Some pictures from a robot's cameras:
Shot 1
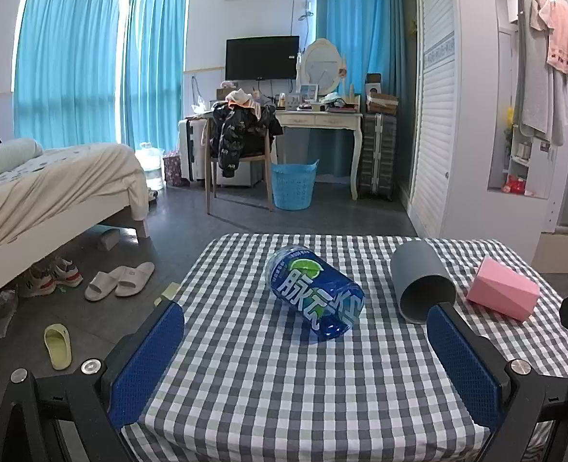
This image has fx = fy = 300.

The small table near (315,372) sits 27 centimetres from the camera.
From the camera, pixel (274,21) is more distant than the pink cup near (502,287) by 209 centimetres.
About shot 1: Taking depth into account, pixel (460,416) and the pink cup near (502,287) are 18 centimetres apart.
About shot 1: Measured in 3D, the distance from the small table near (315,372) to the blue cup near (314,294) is 8 centimetres.
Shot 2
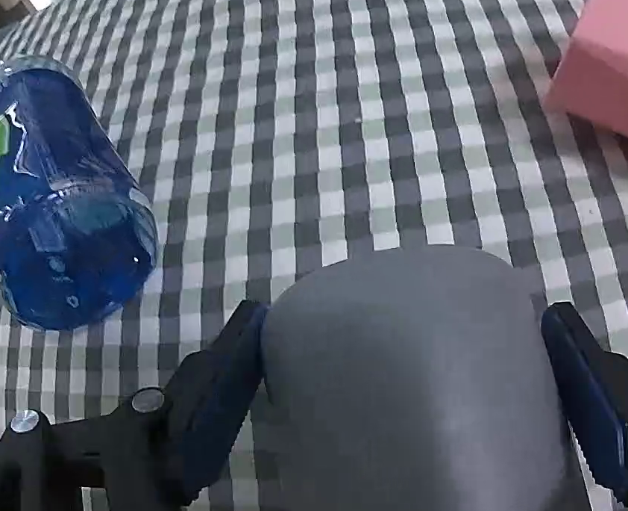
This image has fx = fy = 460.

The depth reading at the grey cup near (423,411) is 8 centimetres.
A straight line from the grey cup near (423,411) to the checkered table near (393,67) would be 16 centimetres long.
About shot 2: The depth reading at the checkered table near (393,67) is 19 centimetres.
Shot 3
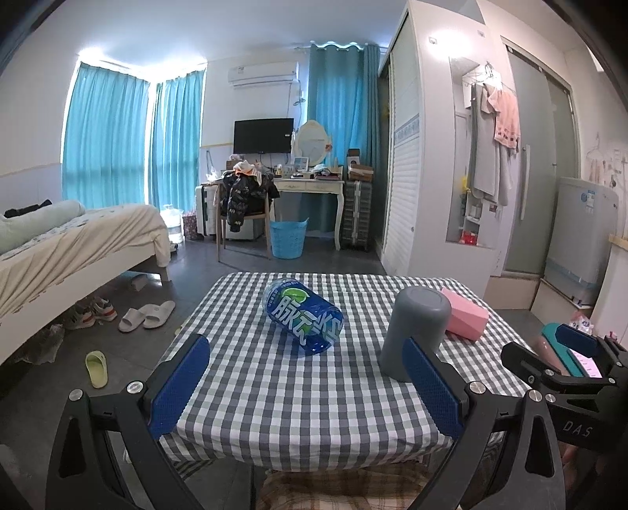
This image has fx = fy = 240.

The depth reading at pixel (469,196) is 111 centimetres.
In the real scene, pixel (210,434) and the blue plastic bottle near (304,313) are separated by 18 centimetres, point to point.
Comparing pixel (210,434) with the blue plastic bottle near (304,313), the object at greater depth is the blue plastic bottle near (304,313).
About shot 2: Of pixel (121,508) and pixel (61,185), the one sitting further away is pixel (61,185).
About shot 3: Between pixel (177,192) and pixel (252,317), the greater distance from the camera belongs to pixel (177,192).
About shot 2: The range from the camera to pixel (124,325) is 18 centimetres.
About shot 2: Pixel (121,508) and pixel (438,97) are 18 centimetres apart.
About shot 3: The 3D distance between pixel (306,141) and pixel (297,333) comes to 265 centimetres.
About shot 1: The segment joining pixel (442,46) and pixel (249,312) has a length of 162 centimetres.
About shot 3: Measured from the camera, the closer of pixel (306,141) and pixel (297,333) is pixel (297,333).
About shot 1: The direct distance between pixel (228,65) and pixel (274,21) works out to 64 centimetres.
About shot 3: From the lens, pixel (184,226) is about 275 centimetres away.
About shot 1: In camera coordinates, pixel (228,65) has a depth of 260 centimetres.
